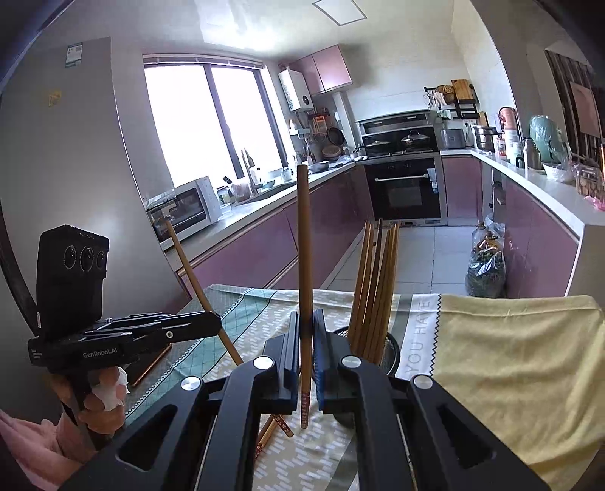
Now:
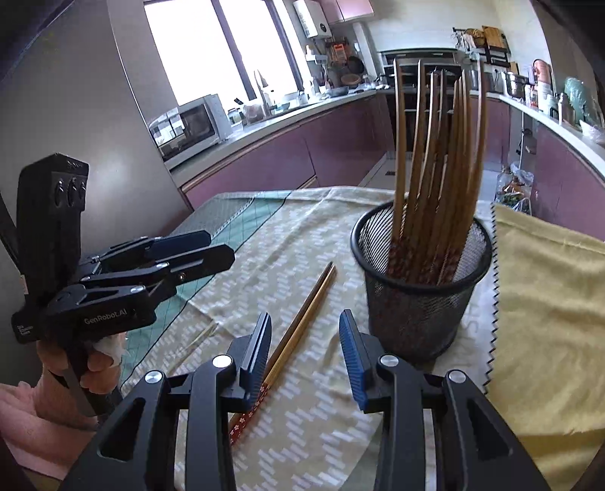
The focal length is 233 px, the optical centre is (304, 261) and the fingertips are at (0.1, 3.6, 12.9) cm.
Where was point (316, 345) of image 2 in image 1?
[295, 418]
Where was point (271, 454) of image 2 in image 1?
[266, 488]
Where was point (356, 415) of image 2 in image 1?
[322, 462]
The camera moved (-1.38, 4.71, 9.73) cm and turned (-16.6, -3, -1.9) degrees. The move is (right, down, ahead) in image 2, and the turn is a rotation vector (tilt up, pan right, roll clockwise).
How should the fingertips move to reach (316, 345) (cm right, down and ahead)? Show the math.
Same point in image 1: (295, 418)
Lens distortion: too large to triangulate
Depth by eye ≈ 19.8 cm
Right of the camera ≈ 1.1 cm
Down from the camera ≈ 7.5 cm
From the fingertips = (right, down, depth) − fingertips = (1.1, 7.5, 19.8) − (0.1, 3.6, 12.9) = (1.0, 3.9, 6.9) cm
Would closing now pinch that exact spot? no
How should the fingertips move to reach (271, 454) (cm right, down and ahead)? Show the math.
Same point in image 1: (266, 488)
Lens distortion: too large to triangulate
Depth by eye ≈ 13.1 cm
Right of the camera ≈ -2.5 cm
Down from the camera ≈ 14.8 cm
From the fingertips = (right, down, depth) − fingertips = (-2.5, 14.8, 13.1) − (0.1, 3.6, 12.9) = (-2.6, 11.2, 0.2) cm
Would closing now pinch that exact spot? no
